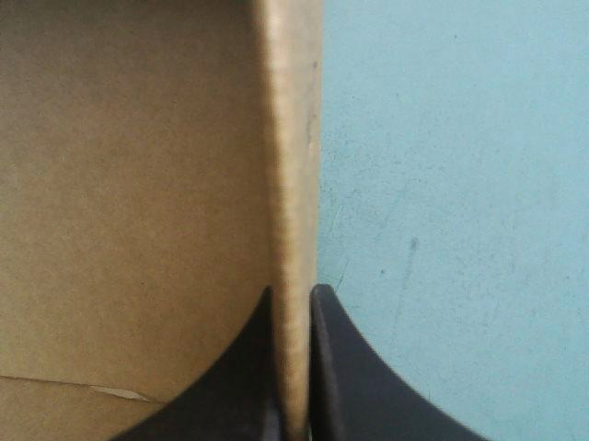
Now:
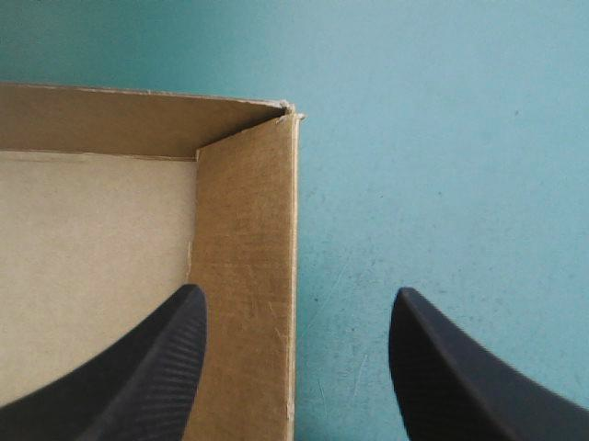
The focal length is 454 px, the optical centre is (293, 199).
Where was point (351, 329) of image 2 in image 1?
[329, 187]
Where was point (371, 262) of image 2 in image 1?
[345, 141]
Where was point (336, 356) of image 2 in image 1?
[318, 205]
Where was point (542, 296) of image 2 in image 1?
[475, 163]
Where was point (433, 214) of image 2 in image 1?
[392, 108]
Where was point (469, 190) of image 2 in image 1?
[419, 91]
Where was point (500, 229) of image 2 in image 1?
[442, 117]
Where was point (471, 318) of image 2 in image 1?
[420, 179]
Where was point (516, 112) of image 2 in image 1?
[455, 37]
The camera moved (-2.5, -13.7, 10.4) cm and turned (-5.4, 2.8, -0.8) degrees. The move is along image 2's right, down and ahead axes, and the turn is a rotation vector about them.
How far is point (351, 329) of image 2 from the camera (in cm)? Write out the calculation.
Match in image 1: (329, 187)
Lens distortion: small
Without the rotation = (329, 187) rotated by (5.4, -2.8, 0.8) degrees = (307, 144)
Shift in y = 144 - 329 = -185 px
Pixels from centre = 144 - 199 = -55 px
Depth = (focal length * move down - pixels from centre * move ahead) / shift = (454 * (-13.7) - (-55) * 10.4) / (-185) = (-6219.8 - (-572)) / (-185) = -5647.8 / (-185) = 30.5 cm
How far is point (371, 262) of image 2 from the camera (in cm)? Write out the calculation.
Match in image 1: (345, 141)
Lens distortion: small
Without the rotation = (345, 141) rotated by (5.4, -2.8, 0.8) degrees = (324, 98)
Shift in y = 98 - 262 = -164 px
Pixels from centre = 98 - 199 = -101 px
Depth = (focal length * move down - pixels from centre * move ahead) / shift = (454 * (-13.7) - (-101) * 10.4) / (-164) = (-6219.8 - (-1050.4)) / (-164) = -5169.4 / (-164) = 31.5 cm
